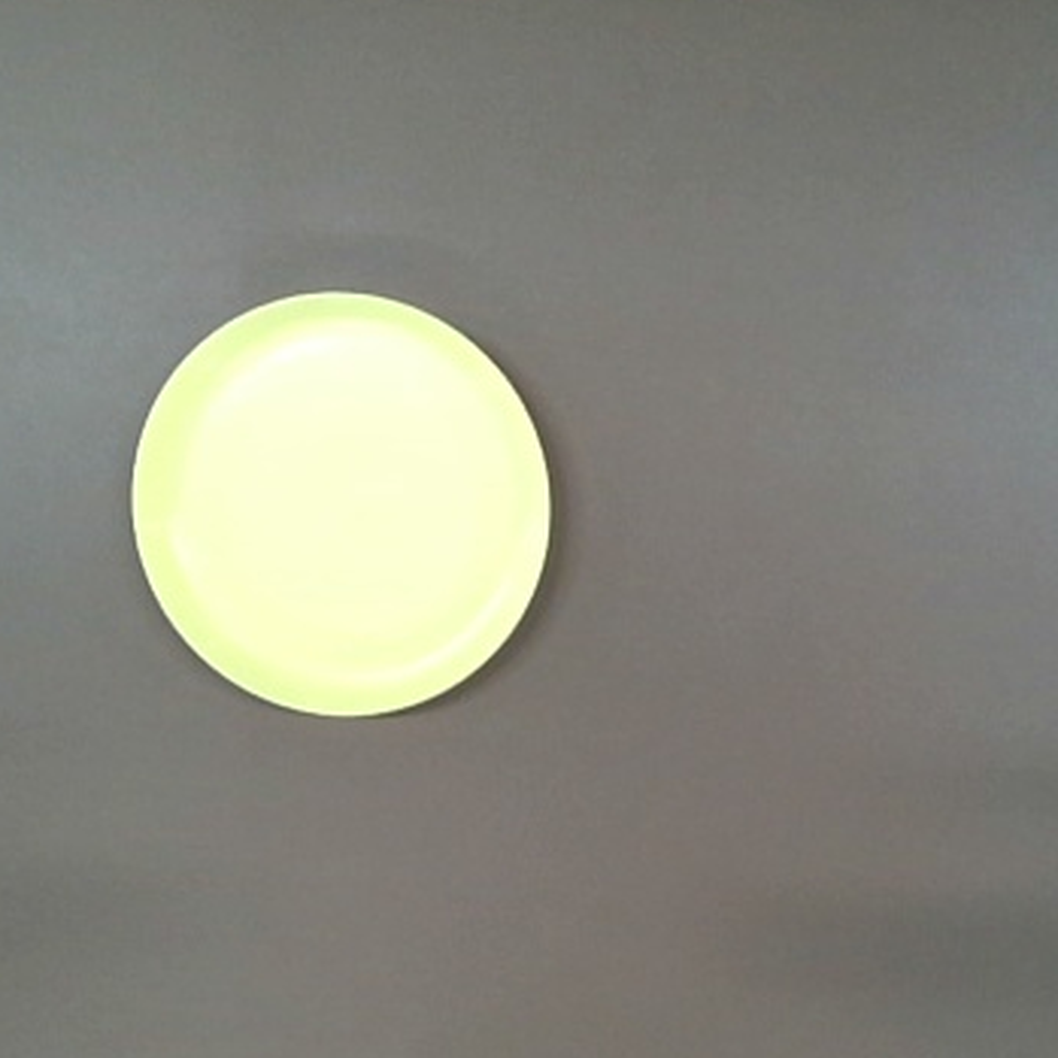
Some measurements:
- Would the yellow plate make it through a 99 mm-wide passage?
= no
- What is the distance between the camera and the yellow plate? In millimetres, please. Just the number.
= 526
